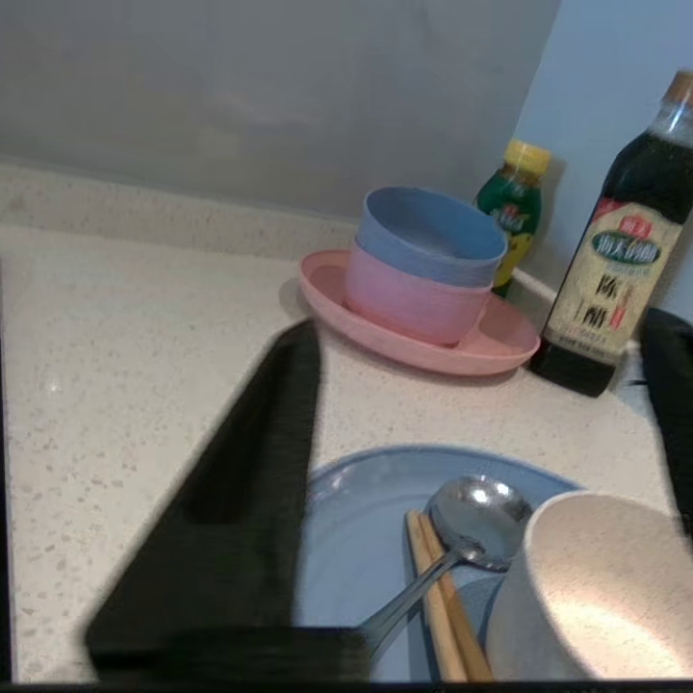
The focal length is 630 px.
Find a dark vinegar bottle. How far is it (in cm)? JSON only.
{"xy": [651, 184], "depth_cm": 45.6}
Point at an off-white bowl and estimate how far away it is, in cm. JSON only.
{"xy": [604, 614], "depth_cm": 24.4}
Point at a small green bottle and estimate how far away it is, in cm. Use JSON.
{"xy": [510, 195], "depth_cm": 58.8}
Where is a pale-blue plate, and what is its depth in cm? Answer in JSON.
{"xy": [381, 482], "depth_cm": 27.6}
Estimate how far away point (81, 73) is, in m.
0.440
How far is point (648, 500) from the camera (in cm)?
38.9
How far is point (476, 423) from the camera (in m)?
0.413
